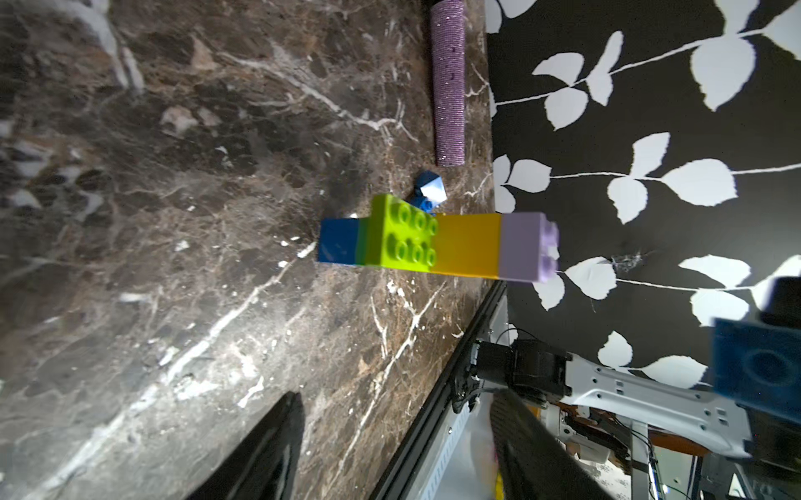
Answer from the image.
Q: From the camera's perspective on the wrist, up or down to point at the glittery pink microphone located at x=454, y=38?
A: Up, in the camera frame.
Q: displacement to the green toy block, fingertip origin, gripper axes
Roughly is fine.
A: Approximately 0.00 metres to the right, 0.03 metres up and 0.06 metres forward.
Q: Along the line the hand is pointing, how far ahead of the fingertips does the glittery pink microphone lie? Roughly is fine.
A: About 0.35 metres along the axis.
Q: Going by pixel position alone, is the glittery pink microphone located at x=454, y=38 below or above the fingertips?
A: The glittery pink microphone located at x=454, y=38 appears above the fingertips in the picture.
